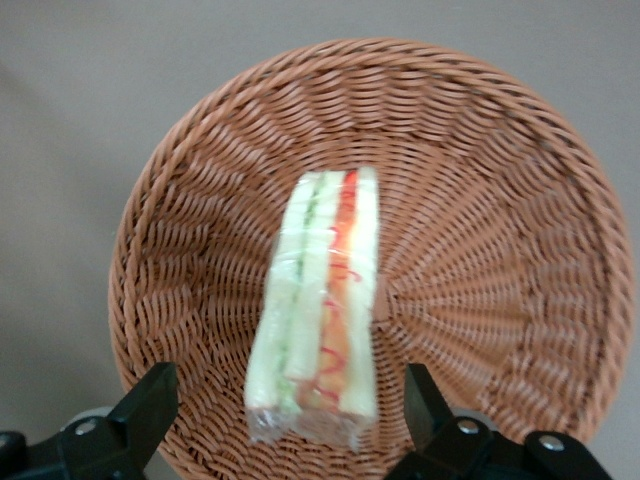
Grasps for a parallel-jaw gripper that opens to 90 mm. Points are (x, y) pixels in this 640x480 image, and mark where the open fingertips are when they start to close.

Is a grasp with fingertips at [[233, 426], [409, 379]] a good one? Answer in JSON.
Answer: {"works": true}

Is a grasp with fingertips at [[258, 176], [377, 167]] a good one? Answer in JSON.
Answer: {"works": false, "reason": "slips"}

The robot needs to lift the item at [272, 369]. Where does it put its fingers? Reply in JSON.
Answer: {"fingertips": [[243, 332], [390, 348]]}

